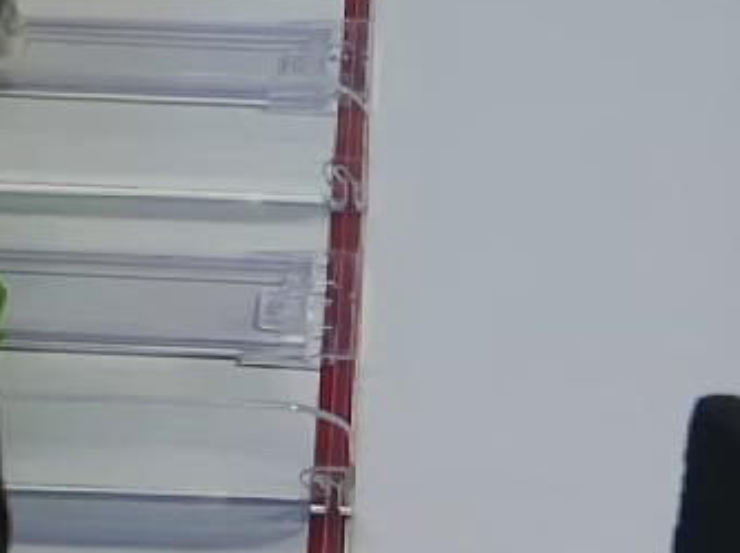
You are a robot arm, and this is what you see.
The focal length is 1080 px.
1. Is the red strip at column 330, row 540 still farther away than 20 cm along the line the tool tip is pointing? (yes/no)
no
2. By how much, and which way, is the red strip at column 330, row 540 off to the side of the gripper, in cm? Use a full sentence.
Centering the tool tip on the red strip at column 330, row 540 calls for a sideways translation of 0.6 cm left.
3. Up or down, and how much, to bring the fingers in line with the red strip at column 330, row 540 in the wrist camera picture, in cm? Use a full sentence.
According to the wrist camera, the red strip at column 330, row 540 sits relative to the claw's center line at 12.4 cm down.
